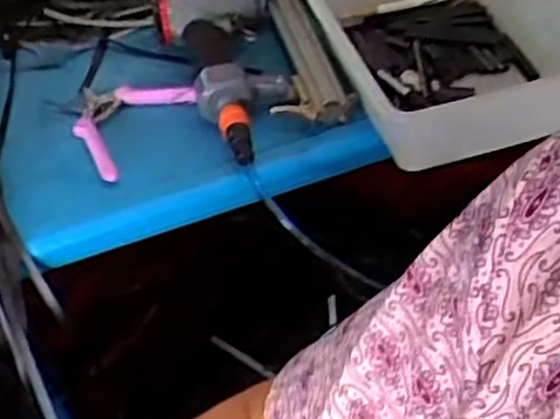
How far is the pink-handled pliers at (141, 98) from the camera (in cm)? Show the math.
Edges: (192, 86), (100, 178)
Physical size across the view ≈ 12.8 cm
Apparent size = sqrt((192 - 100)^2 + (178 - 86)^2) = 130 px
Focal length ≈ 780 px
Depth = focal length * physical size / apparent size = 780 * 12.8 / 130 = 76.8 cm
